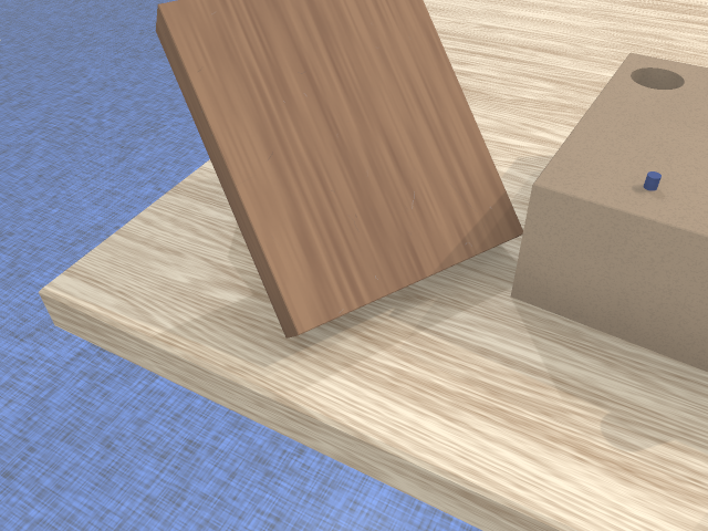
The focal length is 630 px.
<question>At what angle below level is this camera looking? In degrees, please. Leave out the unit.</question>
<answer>42</answer>
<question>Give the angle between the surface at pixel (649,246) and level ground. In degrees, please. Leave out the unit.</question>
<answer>90</answer>
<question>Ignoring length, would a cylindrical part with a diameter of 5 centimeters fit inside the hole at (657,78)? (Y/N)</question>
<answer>N</answer>
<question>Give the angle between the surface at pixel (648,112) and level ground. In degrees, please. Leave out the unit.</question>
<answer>0</answer>
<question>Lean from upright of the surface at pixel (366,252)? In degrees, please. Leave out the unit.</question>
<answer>47</answer>
